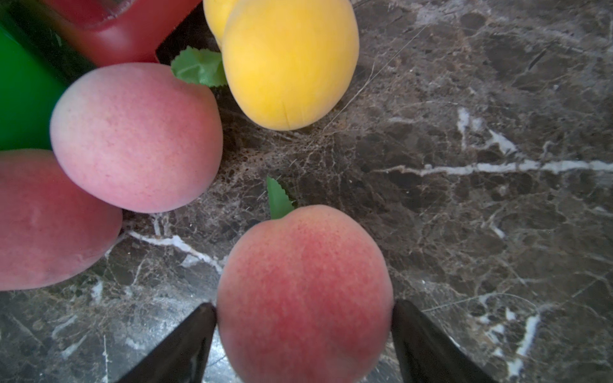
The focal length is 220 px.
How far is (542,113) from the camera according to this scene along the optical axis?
14.6 cm

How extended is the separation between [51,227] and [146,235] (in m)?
0.055

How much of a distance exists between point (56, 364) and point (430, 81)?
1.099 feet

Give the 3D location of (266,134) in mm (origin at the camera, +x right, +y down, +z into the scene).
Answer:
(-29, -39, 159)

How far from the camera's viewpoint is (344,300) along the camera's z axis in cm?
7.7

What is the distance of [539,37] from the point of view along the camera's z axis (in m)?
0.149

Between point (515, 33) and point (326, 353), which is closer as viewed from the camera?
point (326, 353)

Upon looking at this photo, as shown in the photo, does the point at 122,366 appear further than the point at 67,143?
Yes

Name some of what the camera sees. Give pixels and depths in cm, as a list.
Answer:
- desk (465, 199): 14.5 cm

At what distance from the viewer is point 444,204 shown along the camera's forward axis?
5.76 inches

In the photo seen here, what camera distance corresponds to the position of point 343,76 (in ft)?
0.348

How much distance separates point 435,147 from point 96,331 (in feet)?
0.904

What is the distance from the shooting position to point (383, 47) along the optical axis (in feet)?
0.515

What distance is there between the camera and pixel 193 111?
0.111 m

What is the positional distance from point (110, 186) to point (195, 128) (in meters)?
0.046

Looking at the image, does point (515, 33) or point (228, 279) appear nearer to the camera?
point (228, 279)

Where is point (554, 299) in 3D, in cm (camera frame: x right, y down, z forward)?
(15.7, 6.4, 13.7)

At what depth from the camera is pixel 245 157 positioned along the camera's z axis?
159 millimetres
